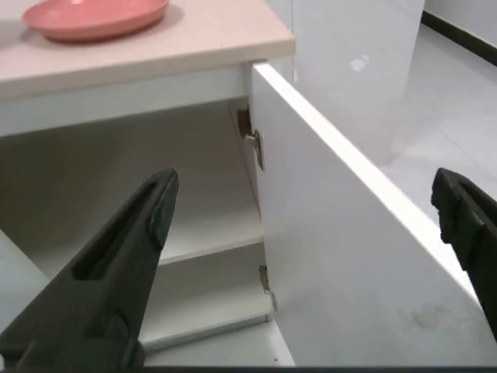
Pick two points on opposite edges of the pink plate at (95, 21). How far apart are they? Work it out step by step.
Physical size ≈ 14.5 cm
Opposite edges: (24, 21), (157, 21)
Apparent size = 157 − 24 = 133 px
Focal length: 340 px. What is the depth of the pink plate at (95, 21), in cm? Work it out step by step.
Distance = focal length × physical size ÷ apparent size = 340 × 14.5 ÷ 133 = 37.1 cm
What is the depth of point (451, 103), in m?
1.494
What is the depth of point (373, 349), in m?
0.312
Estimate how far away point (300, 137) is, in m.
0.301
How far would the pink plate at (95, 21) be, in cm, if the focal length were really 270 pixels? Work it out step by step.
Distance = focal length × physical size ÷ apparent size = 270 × 14.5 ÷ 133 = 29.4 cm
